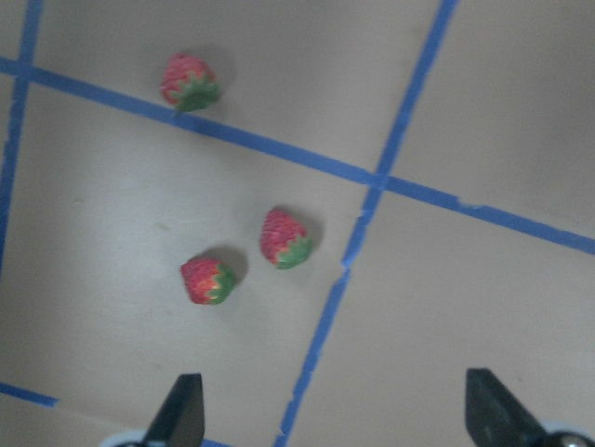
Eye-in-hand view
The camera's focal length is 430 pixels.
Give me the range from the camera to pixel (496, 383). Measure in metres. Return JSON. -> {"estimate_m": 0.132}
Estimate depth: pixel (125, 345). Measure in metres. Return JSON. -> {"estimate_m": 0.318}
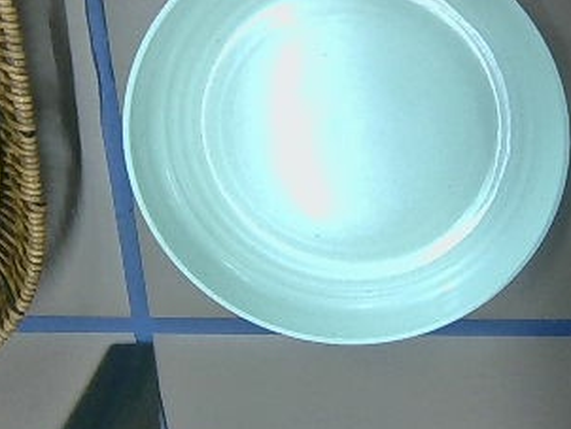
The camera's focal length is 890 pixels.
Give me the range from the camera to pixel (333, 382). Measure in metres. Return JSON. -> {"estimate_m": 0.473}
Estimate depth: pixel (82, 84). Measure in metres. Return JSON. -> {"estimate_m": 0.421}
